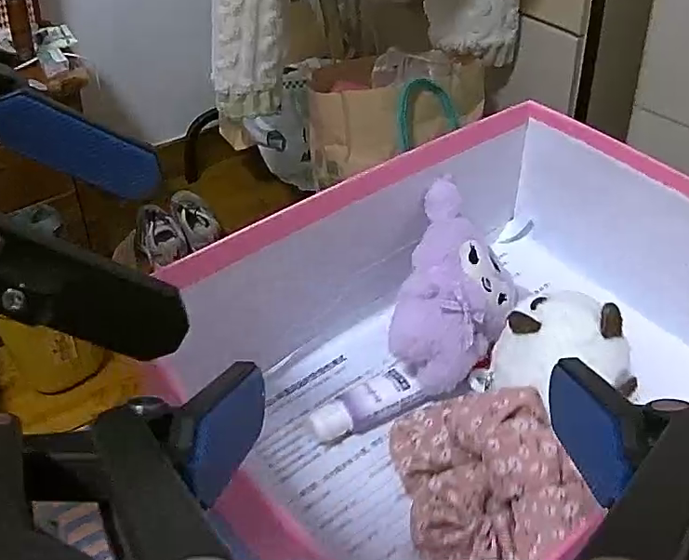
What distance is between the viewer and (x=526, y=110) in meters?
0.429

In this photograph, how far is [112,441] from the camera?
91 mm

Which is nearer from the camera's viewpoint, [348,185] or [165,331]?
[165,331]

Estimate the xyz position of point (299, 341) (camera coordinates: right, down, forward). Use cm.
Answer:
(-2.6, 3.6, 39.7)

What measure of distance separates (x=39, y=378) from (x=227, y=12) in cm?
75.4

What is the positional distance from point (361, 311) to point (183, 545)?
0.356m

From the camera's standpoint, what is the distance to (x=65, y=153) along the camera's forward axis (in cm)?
19.4

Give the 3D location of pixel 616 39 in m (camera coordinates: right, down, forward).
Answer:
(0.501, -0.440, 1.157)

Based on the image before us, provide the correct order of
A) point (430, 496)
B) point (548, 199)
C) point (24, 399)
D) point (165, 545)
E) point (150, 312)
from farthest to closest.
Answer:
1. point (24, 399)
2. point (548, 199)
3. point (430, 496)
4. point (150, 312)
5. point (165, 545)

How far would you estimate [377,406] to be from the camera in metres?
0.367

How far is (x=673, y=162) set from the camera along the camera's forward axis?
101.7 centimetres

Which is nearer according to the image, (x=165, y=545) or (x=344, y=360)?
(x=165, y=545)

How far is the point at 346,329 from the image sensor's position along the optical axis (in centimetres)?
42.2

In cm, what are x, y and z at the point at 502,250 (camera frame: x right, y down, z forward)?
(11.1, -2.0, 47.9)

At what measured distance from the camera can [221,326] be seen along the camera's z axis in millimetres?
341

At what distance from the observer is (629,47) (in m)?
1.138

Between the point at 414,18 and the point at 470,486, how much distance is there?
127.3cm

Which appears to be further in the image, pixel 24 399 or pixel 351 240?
pixel 24 399

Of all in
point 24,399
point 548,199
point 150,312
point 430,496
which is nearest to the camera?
point 150,312

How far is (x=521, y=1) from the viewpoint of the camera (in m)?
1.223

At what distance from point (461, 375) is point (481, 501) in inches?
3.23

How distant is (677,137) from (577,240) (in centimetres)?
68.6

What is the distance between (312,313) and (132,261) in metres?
1.101
